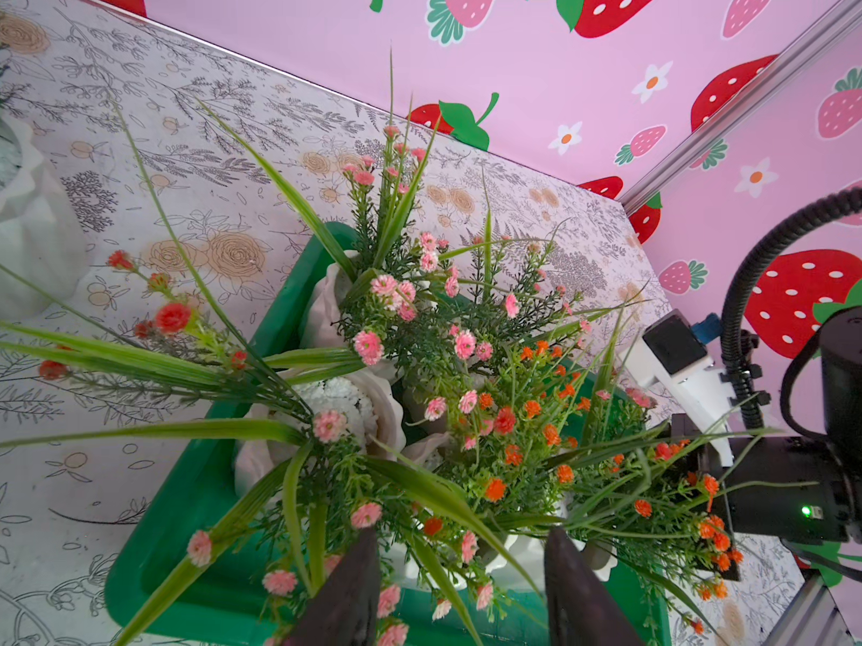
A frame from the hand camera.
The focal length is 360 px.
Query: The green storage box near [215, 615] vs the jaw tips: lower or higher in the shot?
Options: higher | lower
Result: lower
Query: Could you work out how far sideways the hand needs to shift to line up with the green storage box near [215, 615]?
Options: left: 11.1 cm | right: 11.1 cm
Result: left: 11.1 cm
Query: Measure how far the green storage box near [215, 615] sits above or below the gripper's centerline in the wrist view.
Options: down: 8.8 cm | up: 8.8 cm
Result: down: 8.8 cm
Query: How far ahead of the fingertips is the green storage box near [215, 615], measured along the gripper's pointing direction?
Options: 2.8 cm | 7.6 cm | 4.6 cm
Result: 2.8 cm
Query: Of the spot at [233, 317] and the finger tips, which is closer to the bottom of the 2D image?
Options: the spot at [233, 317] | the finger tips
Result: the finger tips
